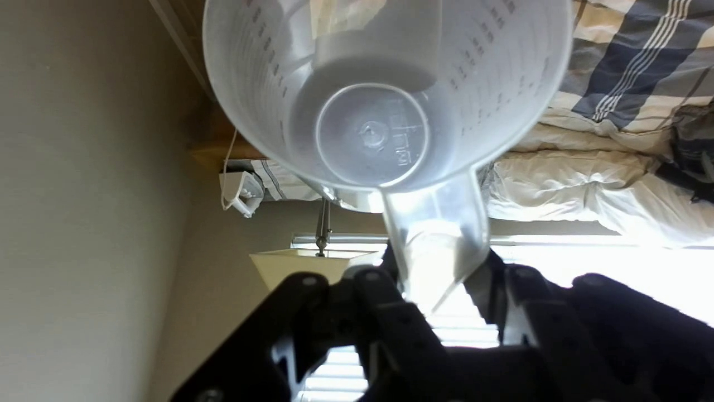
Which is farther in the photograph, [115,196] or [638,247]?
[638,247]

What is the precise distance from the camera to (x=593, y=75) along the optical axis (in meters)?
0.962

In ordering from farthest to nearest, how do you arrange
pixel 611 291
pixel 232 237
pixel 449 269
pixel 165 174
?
1. pixel 232 237
2. pixel 165 174
3. pixel 449 269
4. pixel 611 291

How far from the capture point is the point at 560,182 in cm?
129.2

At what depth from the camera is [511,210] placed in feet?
4.875

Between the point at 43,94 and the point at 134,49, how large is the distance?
398 mm

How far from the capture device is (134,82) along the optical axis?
129.6 centimetres

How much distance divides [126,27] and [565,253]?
187.6 centimetres

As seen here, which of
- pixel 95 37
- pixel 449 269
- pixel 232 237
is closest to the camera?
pixel 449 269

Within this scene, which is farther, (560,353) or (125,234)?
(125,234)

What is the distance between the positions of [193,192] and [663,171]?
170.5 cm

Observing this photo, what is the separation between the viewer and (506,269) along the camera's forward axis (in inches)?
5.13

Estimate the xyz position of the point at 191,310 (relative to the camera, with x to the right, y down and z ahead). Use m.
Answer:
(-0.689, 0.431, 1.663)

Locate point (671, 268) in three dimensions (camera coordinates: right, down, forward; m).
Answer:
(1.331, 0.277, 1.751)

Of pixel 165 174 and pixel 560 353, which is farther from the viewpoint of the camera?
pixel 165 174

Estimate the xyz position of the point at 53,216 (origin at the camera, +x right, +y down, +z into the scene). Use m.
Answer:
(-0.771, 0.032, 1.028)

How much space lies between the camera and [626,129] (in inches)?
44.69

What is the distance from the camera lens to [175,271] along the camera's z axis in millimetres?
1690

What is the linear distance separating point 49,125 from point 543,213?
59.63 inches

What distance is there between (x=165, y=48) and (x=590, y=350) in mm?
1695

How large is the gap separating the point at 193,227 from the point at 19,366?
84.8 centimetres

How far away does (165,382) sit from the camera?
157.7cm

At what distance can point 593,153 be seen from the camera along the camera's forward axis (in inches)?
48.67
